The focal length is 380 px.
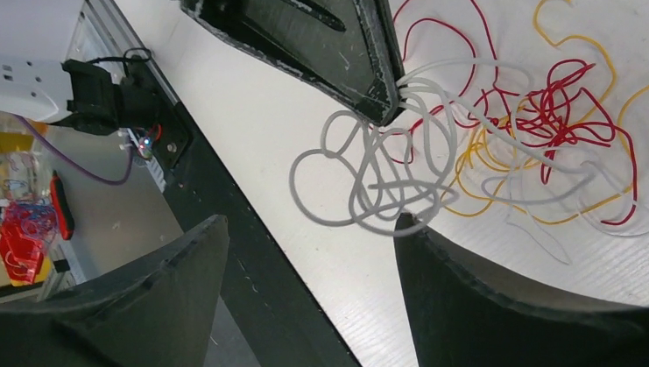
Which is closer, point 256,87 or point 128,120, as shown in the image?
point 256,87

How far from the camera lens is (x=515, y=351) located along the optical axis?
63 millimetres

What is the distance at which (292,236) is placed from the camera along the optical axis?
438 mm

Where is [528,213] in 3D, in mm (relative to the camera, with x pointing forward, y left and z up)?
(303, -161, -24)

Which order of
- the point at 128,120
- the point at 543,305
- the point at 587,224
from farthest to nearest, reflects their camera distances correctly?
the point at 128,120 > the point at 587,224 > the point at 543,305

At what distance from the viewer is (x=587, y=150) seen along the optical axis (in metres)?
0.28

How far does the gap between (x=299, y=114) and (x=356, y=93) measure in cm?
28.0

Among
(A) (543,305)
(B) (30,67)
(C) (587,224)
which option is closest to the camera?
(A) (543,305)

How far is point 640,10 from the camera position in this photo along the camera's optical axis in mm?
258

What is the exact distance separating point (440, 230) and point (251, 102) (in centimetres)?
26.7

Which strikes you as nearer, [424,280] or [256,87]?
[424,280]

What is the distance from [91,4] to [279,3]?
2.363 ft

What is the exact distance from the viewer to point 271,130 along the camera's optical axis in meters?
0.45

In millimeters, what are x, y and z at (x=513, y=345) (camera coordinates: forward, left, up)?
(63, -31, -27)

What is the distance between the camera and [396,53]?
0.14 metres

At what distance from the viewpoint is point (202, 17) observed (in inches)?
5.74

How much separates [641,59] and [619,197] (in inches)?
3.73

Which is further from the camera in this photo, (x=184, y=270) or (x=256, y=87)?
(x=256, y=87)

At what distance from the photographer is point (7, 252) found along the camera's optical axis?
1.21 m

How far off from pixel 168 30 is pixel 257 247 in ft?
1.14

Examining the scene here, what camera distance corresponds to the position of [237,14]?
0.491ft

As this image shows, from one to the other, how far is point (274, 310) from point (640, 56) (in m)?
0.42

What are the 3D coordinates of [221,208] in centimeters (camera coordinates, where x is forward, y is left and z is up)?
(50.4, 13.9, -3.4)
